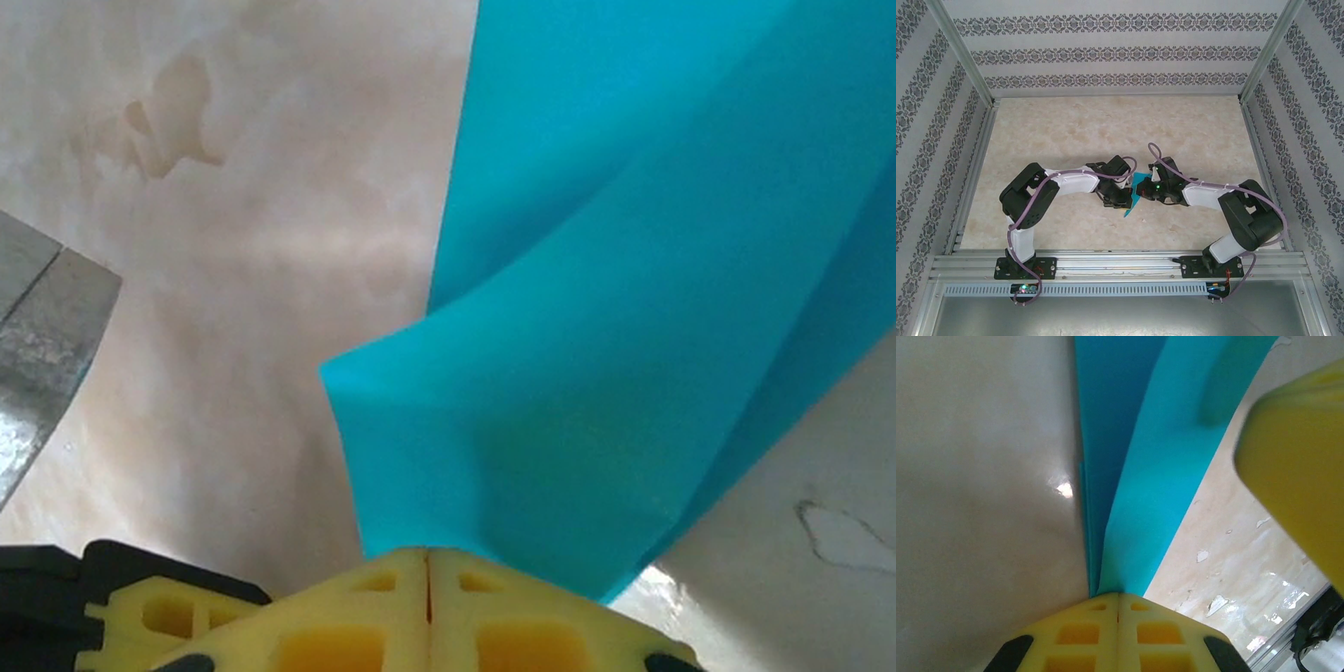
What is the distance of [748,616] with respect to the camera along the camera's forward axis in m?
0.092

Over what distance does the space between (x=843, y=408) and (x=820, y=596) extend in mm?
24

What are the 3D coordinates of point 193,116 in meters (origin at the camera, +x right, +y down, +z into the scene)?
(-0.060, -0.052, 0.156)

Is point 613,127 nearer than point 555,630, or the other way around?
point 555,630

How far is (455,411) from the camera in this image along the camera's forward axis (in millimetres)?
120

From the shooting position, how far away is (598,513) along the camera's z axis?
0.105 m

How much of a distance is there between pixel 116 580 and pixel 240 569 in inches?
1.91

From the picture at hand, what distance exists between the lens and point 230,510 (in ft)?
0.551

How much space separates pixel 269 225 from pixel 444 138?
50 millimetres

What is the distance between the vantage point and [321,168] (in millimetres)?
131

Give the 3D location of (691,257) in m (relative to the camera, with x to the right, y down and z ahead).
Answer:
(0.032, -0.010, 0.090)

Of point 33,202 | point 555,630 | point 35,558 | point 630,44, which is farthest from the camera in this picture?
point 33,202

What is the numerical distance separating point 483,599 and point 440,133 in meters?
0.073

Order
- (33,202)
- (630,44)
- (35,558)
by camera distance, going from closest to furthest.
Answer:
(630,44) → (35,558) → (33,202)

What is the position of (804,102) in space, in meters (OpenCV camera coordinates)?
(0.042, -0.028, 0.080)

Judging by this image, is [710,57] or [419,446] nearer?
[710,57]

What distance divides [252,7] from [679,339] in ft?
0.359

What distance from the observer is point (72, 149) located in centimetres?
19.6

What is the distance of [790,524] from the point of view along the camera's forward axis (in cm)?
8.7

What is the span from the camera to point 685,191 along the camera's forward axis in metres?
0.090

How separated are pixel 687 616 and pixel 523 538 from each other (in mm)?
28

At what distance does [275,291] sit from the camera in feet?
0.476

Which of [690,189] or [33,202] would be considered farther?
[33,202]
